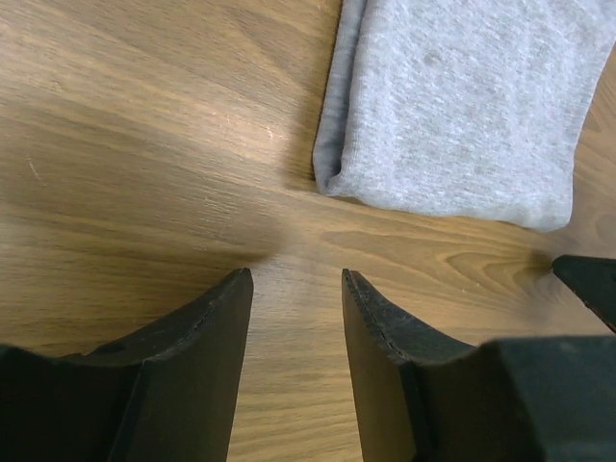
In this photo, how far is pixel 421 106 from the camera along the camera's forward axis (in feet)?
0.599

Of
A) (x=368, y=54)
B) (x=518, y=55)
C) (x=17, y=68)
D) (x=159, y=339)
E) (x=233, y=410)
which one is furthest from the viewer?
(x=518, y=55)

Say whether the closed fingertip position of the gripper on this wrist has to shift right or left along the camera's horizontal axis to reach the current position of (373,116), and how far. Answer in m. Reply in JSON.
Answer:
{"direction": "right", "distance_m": 0.031}

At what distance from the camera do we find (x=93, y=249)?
12.2 cm

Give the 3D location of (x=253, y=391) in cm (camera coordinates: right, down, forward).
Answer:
(-2.6, 7.1, 17.2)

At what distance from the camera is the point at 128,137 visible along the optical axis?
12.0 cm

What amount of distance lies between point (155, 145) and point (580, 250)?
0.378 m

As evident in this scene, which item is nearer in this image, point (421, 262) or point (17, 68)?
point (17, 68)

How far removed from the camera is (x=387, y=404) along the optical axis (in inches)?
2.88

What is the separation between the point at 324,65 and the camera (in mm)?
153

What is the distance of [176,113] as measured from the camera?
12.6cm

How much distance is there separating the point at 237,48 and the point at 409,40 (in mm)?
83

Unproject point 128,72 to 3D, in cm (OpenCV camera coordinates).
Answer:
(-5.6, -5.1, 11.6)

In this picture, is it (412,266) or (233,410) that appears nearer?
(233,410)

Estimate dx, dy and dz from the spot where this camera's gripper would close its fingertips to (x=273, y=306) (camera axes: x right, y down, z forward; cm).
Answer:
(-1.0, 1.5, 1.8)

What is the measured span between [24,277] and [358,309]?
10.1 centimetres

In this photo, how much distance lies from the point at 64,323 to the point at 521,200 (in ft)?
0.763

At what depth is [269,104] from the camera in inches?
5.67

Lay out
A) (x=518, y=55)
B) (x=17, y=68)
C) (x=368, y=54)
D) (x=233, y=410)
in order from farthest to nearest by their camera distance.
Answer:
(x=518, y=55) > (x=368, y=54) > (x=233, y=410) > (x=17, y=68)

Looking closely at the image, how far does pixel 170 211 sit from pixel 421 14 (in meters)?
0.139

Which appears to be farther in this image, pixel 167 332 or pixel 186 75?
pixel 186 75

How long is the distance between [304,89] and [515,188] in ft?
0.461

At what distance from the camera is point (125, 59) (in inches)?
4.51

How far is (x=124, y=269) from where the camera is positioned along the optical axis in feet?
0.423

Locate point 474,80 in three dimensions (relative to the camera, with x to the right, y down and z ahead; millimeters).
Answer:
(86, -82, 196)

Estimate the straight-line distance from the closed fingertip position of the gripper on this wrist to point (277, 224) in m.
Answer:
0.024

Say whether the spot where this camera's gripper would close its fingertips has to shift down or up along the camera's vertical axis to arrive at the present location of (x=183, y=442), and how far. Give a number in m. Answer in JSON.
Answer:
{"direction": "down", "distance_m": 0.026}
